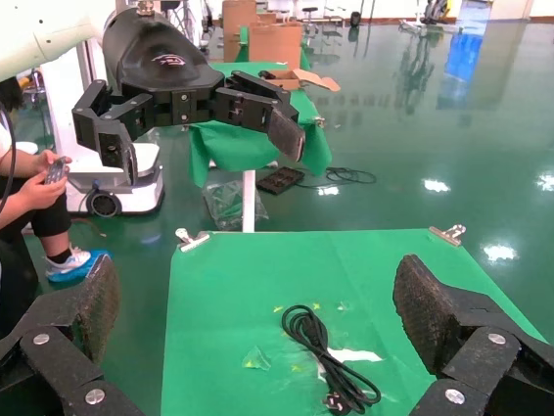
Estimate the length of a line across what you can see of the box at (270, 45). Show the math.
Actual size ≈ 30.3 cm
Opposite edges: (250, 45), (300, 45)
Size in the image = 300 - 250 = 50 px
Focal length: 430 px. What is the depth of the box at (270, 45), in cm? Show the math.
Depth = focal length × actual size / size in the image = 430 × 30.3 / 50 = 260.6 cm
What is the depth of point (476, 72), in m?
4.361
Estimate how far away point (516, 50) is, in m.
4.935
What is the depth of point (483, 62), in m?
4.654
